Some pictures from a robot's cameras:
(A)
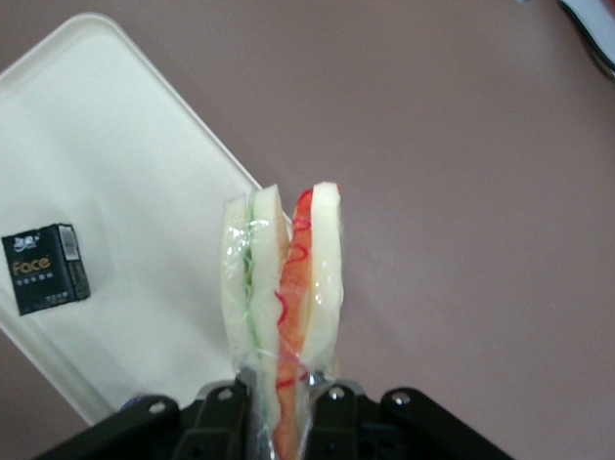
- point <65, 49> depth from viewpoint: 37.0 cm.
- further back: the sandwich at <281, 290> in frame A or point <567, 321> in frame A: Point <567, 321> in frame A.
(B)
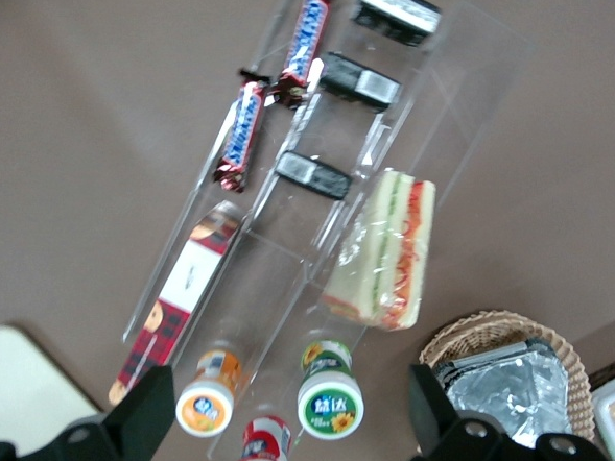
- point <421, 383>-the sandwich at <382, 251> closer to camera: Point <421, 383>.
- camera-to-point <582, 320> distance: 55.6 cm.
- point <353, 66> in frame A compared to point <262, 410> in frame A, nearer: Point <262, 410> in frame A.
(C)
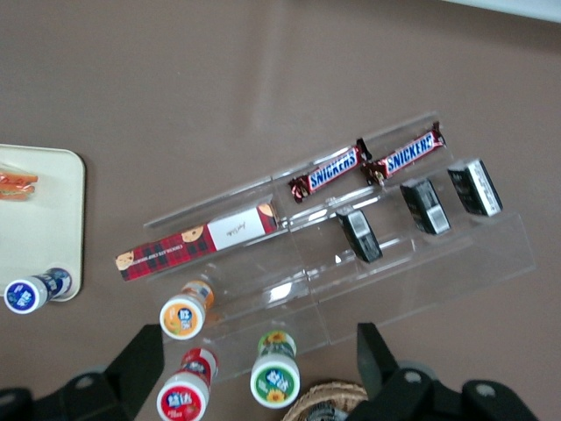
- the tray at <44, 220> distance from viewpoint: 59.0 cm.
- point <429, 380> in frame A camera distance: 37.8 cm.
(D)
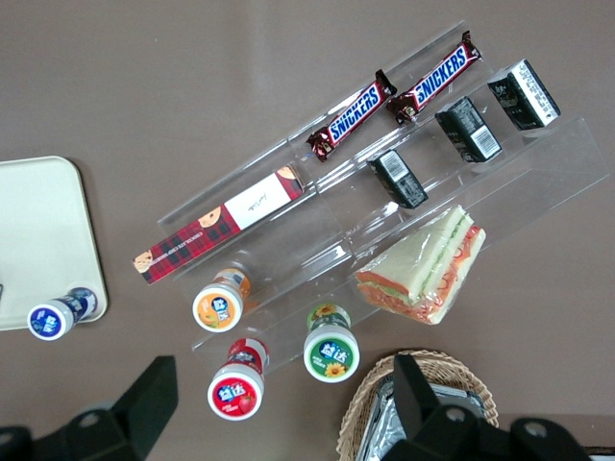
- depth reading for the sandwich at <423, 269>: 33.7 cm.
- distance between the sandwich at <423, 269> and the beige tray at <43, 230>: 58.1 cm.
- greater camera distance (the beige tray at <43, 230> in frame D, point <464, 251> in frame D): The beige tray at <43, 230> in frame D.
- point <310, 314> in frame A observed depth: 13.6 cm.
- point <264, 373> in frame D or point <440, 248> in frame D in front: Point <440, 248> in frame D.
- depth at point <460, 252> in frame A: 38.4 cm.
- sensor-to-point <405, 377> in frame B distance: 57.7 cm.
